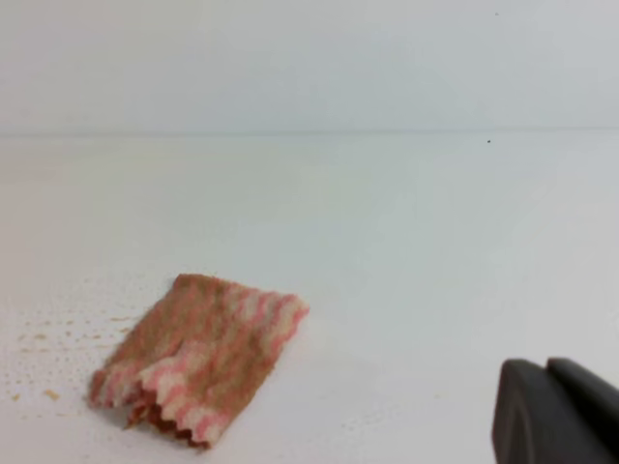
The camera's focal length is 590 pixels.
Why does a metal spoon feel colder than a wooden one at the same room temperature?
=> Metal conducts heat away from your hand faster than wood does.
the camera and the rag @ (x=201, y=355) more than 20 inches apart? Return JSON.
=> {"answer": false}
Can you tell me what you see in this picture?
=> A folded brown cloth with pink-and-cream striped edges lies on a plain white surface, with some small brownish specks to its left and part of a dark gripper at the lower right.
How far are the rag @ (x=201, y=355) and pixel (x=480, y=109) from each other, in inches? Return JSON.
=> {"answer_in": 18.6}
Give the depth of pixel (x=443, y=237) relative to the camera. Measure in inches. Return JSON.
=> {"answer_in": 20.0}
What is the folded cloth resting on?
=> The cloth is on a white surface.
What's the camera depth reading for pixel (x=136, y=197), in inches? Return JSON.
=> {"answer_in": 21.0}
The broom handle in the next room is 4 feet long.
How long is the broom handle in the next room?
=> 4 feet
